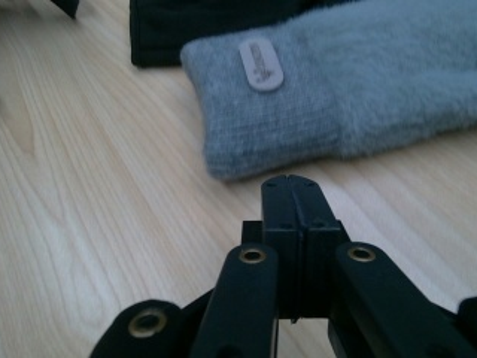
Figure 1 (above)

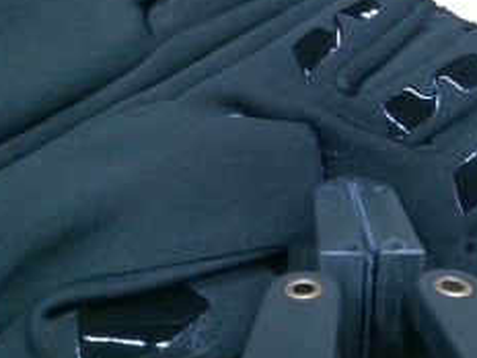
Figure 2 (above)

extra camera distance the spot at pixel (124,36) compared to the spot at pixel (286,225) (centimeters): 4.0
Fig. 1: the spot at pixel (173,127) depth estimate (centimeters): 18.4
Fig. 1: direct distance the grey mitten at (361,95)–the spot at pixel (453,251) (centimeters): 8.0
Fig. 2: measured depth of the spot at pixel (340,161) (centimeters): 11.2
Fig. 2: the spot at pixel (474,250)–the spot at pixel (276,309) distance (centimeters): 5.6
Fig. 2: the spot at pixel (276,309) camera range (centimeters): 6.3
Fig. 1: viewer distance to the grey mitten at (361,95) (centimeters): 14.7
